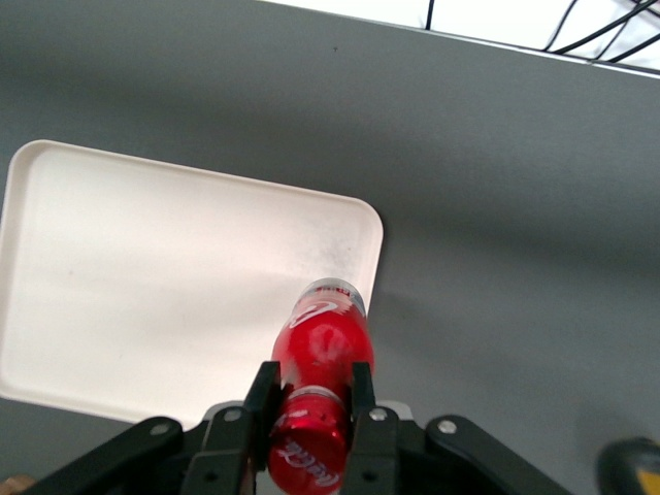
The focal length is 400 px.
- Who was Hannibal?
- He was a Carthaginian general who crossed the Alps to fight Rome in the Second Punic War.
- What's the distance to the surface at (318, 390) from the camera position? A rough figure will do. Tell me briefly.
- From the viewpoint of this photo, the surface at (318, 390) is 14 cm away.
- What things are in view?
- Red bottle, white tray, black gripper, dark cables
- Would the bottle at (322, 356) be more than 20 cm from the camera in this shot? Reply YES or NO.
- NO
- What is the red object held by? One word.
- Gripper
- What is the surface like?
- It is a plain, smooth grey surface.
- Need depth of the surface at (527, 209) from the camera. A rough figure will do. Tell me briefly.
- The depth of the surface at (527, 209) is 40 cm.
